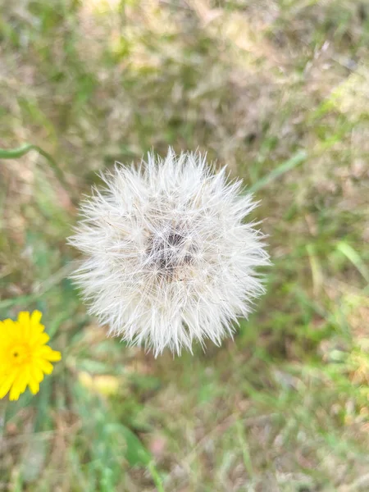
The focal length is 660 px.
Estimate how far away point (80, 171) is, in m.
0.243
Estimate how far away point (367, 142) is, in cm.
23.6
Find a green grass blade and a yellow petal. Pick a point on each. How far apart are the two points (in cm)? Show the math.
Green grass blade: pixel (280, 170), depth ≈ 19.8 cm
Yellow petal: pixel (20, 384), depth ≈ 18.4 cm
Offset in the image plane ≈ 9.7 cm
Depth offset = 19.8 − 18.4 = 1.4 cm
Distance = √(offset in the image plane² + depth offset²) = √(9.7² + 1.4²) = 9.8 cm
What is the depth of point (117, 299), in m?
0.167
